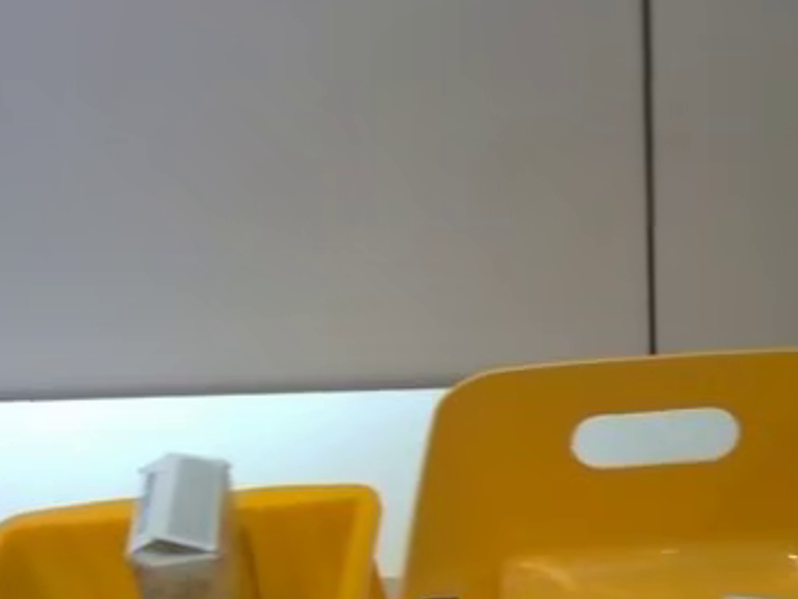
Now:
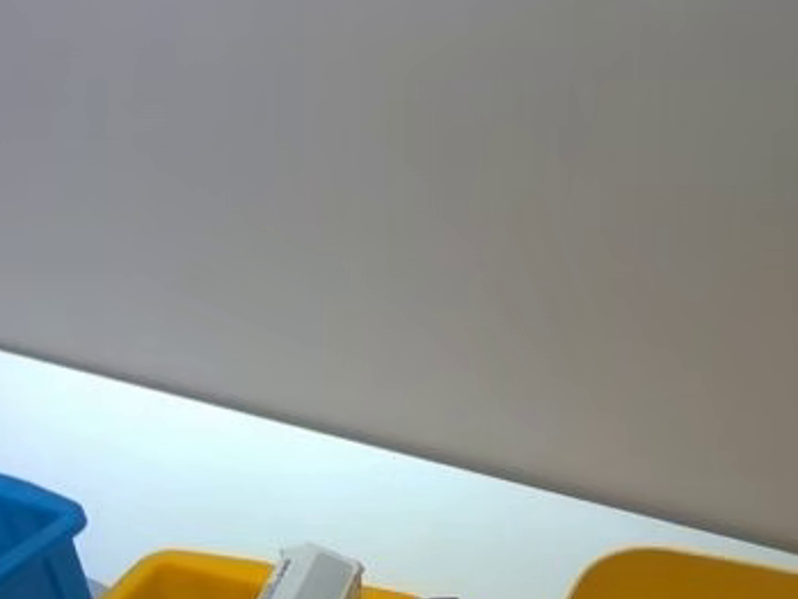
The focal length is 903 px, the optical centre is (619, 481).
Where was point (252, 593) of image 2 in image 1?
[121, 525]
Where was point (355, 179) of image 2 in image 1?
[84, 115]
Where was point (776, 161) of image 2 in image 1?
[503, 7]
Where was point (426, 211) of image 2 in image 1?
[171, 133]
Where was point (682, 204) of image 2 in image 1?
[427, 70]
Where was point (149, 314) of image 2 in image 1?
out of view
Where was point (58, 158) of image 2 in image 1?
out of view
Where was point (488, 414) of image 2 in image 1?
[291, 330]
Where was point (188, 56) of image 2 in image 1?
out of view
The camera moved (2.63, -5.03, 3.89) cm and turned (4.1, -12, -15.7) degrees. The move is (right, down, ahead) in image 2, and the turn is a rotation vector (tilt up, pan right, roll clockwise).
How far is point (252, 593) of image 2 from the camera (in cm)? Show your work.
Match in image 1: (121, 525)
Lens distortion: small
With the camera's turn undone = (121, 525) rotated by (-4.1, 12, 15.7) degrees = (340, 482)
Parallax in y = 482 − 593 = -111 px
Pixels from centre = 482 − 481 = 1 px
Depth = (focal length × move down − pixels from centre × move ahead) / parallax = (903 × (-5.03) − 1 × 3.89) / (-111) = (-4542.09 − 3.89) / (-111) = -4545.98 / (-111) = 41.0 cm
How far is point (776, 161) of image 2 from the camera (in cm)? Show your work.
Match in image 1: (503, 7)
Lens distortion: small
With the camera's turn undone = (503, 7) rotated by (-4.1, 12, 15.7) degrees = (812, 94)
Parallax in y = 94 − 161 = -67 px
Pixels from centre = 94 − 481 = -387 px
Depth = (focal length × move down − pixels from centre × move ahead) / parallax = (903 × (-5.03) − (-387) × 3.89) / (-67) = (-4542.09 − (-1505.43)) / (-67) = -3036.66 / (-67) = 45.3 cm
